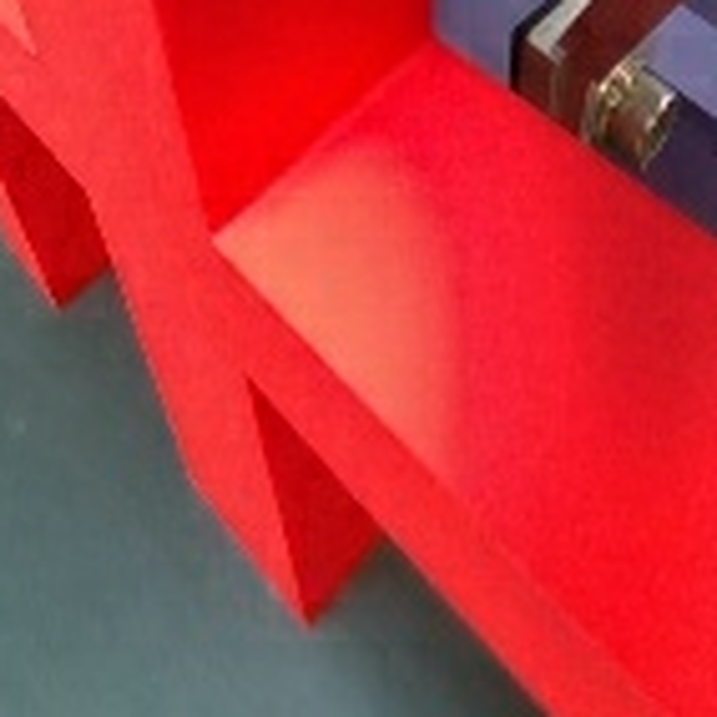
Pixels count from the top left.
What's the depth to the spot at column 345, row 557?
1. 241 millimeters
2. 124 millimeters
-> 2
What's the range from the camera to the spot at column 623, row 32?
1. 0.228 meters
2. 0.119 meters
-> 2
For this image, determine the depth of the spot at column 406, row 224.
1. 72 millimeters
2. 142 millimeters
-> 1
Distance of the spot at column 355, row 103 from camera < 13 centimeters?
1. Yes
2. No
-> 1
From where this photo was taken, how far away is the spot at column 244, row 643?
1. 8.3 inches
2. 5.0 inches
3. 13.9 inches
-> 2
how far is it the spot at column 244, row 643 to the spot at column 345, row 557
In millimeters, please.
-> 19 millimeters
